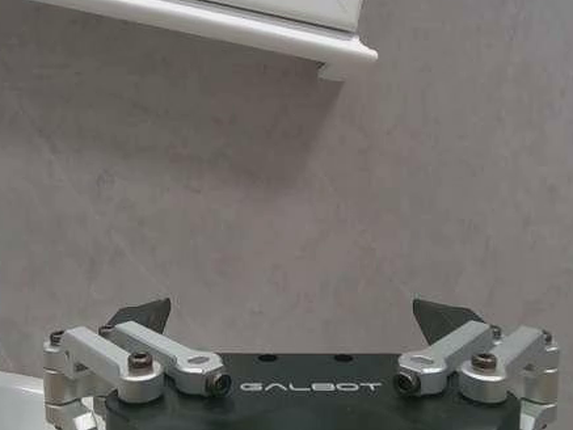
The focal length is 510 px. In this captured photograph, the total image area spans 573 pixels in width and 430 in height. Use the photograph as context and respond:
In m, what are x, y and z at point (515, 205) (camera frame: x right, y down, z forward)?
(0.234, -0.011, 0.528)

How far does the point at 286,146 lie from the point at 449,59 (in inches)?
7.06

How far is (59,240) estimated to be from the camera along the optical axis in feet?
1.666

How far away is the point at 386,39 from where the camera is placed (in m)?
0.490

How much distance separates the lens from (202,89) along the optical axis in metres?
0.491

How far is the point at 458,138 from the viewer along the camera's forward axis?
0.512 metres

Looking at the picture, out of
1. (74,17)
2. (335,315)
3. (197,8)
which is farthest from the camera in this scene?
(335,315)

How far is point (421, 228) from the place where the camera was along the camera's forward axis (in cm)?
52.9

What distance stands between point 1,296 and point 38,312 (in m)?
0.040

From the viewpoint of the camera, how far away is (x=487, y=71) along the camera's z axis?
500 mm

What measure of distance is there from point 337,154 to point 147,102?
19.4cm

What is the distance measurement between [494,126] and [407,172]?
98 mm

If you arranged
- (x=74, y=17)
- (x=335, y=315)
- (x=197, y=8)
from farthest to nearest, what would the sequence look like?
1. (x=335, y=315)
2. (x=74, y=17)
3. (x=197, y=8)

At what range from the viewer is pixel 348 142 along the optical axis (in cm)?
50.9

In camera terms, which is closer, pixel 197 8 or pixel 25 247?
pixel 197 8

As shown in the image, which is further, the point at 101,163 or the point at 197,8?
the point at 101,163

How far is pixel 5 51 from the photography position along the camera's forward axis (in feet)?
1.539

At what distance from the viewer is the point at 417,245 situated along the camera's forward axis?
53.2cm

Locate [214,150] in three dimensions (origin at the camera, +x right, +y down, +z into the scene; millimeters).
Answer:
(-72, -65, 503)

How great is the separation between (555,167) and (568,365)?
0.217 metres

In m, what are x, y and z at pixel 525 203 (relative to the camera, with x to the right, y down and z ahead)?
(0.243, -0.012, 0.528)

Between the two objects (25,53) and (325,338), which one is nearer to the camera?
(25,53)

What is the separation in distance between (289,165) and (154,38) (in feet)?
0.589
